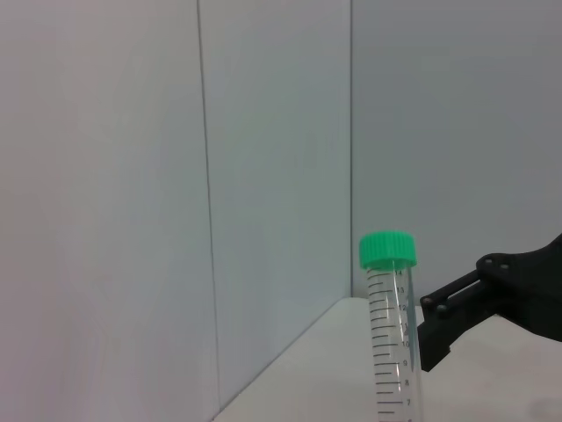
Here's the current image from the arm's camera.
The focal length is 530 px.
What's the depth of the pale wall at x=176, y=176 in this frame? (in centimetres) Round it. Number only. 43
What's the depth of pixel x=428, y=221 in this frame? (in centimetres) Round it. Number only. 78
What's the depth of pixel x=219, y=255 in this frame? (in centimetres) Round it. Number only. 50
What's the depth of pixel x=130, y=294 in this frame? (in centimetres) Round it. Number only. 40
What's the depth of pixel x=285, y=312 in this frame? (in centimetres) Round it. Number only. 65
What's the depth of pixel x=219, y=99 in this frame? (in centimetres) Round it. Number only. 48
